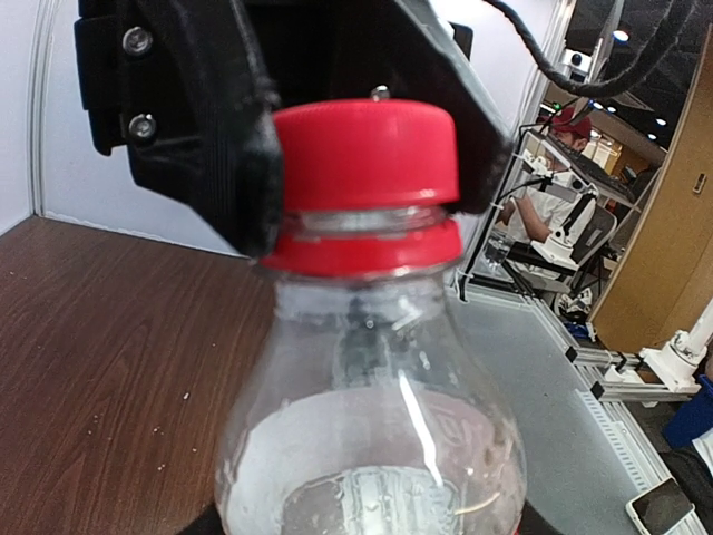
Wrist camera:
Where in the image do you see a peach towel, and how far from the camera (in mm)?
I can't tell, because I don't see any peach towel.

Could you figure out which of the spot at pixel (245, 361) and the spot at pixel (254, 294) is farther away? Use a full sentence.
Depth comparison of the spot at pixel (245, 361) and the spot at pixel (254, 294): the farther is the spot at pixel (254, 294).

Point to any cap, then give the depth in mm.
(364, 156), 47 millimeters

